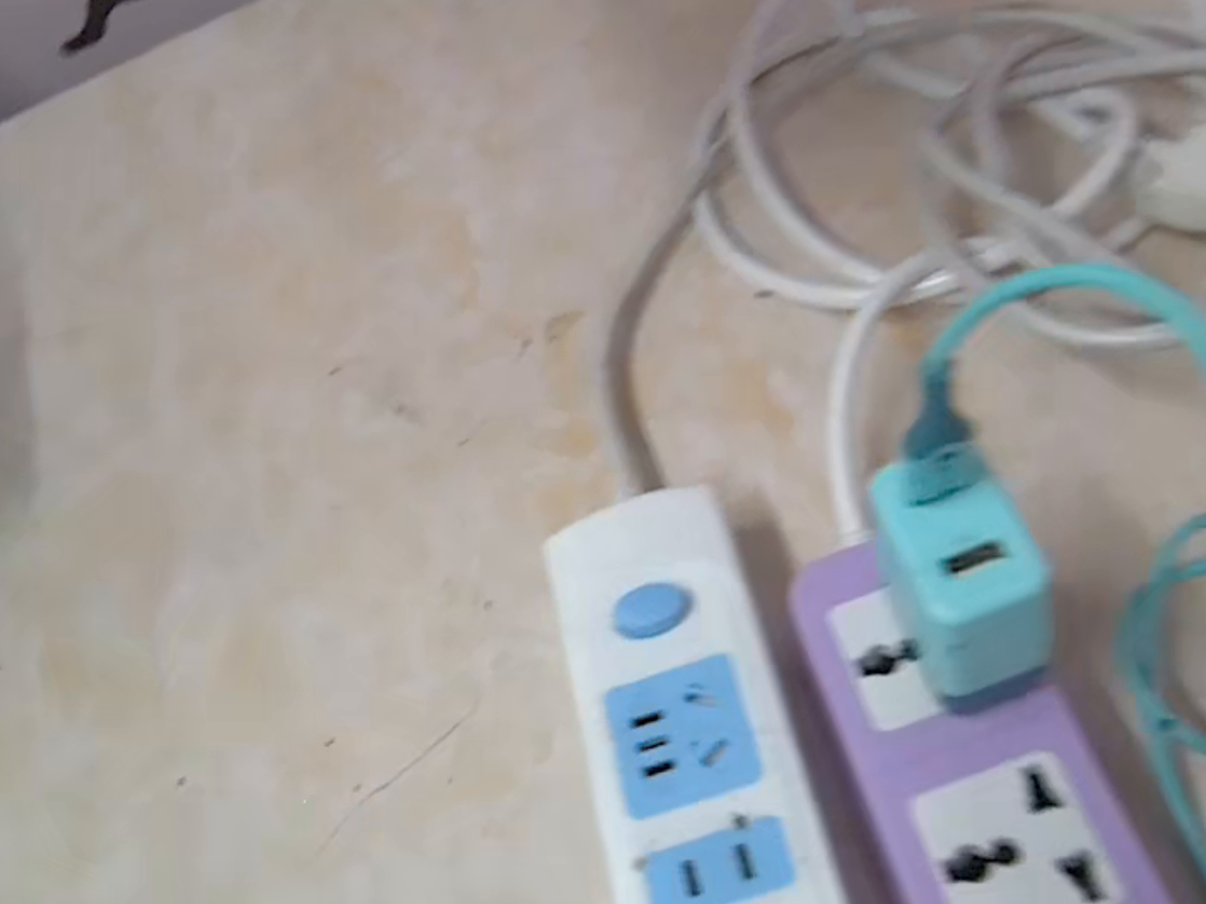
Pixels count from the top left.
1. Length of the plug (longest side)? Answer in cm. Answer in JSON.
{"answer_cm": 5.3}
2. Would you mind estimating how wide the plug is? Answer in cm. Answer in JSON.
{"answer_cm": 3.0}
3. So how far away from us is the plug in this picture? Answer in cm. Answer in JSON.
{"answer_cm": 23.4}
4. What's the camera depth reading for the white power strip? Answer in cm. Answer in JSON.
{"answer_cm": 25.9}
